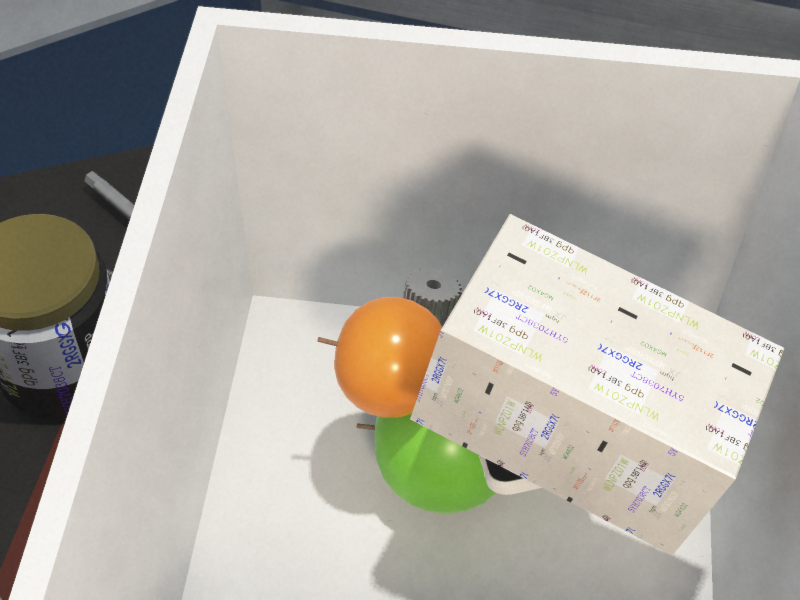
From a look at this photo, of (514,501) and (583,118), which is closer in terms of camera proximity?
(583,118)

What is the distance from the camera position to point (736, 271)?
69.9 cm

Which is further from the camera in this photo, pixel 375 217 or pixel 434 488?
pixel 375 217

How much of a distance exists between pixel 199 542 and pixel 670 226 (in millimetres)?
306

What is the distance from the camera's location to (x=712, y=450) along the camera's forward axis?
19.69 inches

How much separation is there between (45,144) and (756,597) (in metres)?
1.483

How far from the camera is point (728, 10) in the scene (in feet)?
5.849

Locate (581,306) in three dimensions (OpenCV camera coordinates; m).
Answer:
(0.075, 0.003, 0.530)

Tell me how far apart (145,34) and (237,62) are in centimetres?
142.7

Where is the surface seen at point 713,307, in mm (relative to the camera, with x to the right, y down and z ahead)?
(182, 4, 743)

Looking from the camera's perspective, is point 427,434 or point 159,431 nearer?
point 159,431

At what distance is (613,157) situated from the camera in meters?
0.654

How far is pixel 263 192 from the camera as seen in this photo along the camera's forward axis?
27.89 inches

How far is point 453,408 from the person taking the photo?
0.550 meters

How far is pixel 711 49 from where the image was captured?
68.30 inches

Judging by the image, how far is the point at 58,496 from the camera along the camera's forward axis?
0.462 meters

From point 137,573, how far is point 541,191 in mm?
286
